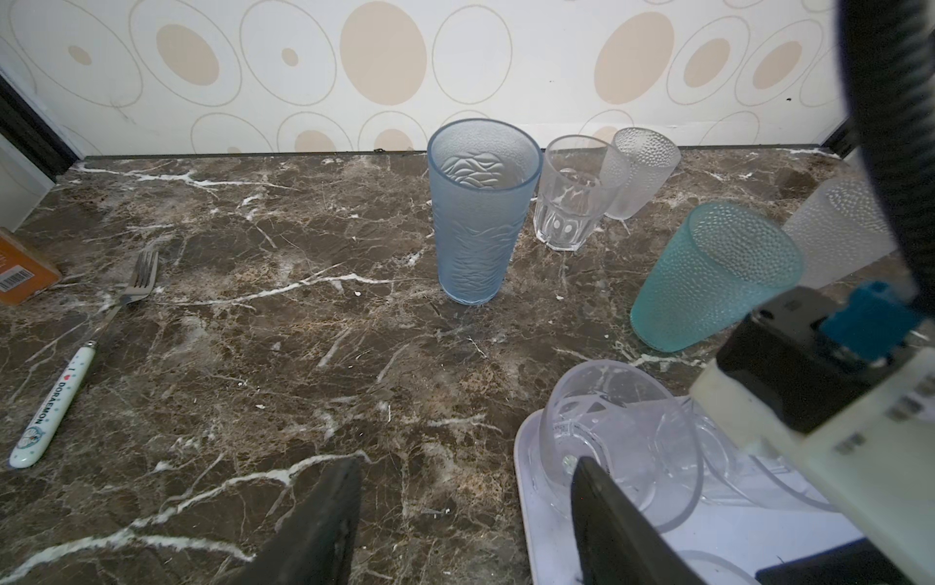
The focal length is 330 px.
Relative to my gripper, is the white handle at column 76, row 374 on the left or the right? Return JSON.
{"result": "left"}

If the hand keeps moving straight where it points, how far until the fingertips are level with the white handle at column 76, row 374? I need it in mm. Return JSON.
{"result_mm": 146}

